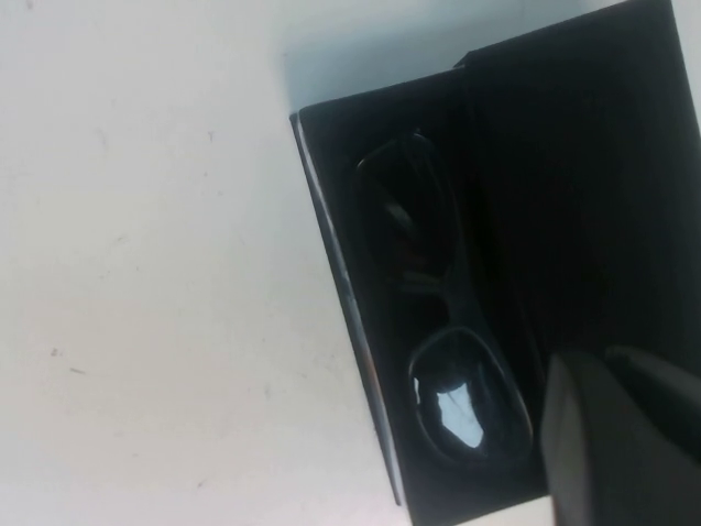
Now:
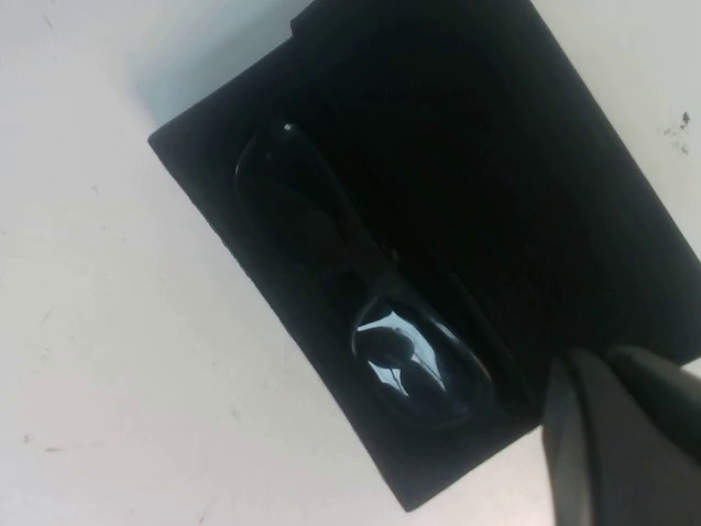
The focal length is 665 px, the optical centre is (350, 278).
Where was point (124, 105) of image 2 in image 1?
[263, 66]
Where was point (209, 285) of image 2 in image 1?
[285, 262]
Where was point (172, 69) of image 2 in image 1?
[319, 50]
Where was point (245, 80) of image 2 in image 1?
[407, 90]
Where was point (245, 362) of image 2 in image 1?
[294, 346]
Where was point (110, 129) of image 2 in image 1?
[242, 84]
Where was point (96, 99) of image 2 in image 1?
[238, 51]
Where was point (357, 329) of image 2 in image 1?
[421, 351]
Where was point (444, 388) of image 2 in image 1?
[486, 432]
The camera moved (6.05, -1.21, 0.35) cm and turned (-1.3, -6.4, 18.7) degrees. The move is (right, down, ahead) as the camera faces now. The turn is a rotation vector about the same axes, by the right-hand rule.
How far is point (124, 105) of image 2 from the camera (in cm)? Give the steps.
Match in image 1: (263, 66)
Lens distortion: small
Corrected for the turn = (263, 66) rotated by (1.3, 6.4, -18.7) degrees = (271, 80)
Disparity in x = 271 − 124 = 147 px
Pixels from centre = 271 − 350 = -79 px
Depth = (focal length × move right − pixels from centre × move ahead) ÷ disparity = (665 × 6.05 − (-79) × 0.35) ÷ 147 = (4023.25 − (-27.65)) ÷ 147 = 4050.9 ÷ 147 = 27.6 cm
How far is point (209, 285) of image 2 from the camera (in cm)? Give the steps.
Match in image 1: (285, 262)
Lens distortion: small
Corrected for the turn = (285, 262) rotated by (1.3, 6.4, -18.7) degrees = (354, 257)
Disparity in x = 354 − 209 = 145 px
Pixels from centre = 354 − 350 = 4 px
Depth = (focal length × move right − pixels from centre × move ahead) ÷ disparity = (665 × 6.05 − 4 × 0.35) ÷ 145 = (4023.25 − 1.4) ÷ 145 = 4021.85 ÷ 145 = 27.7 cm
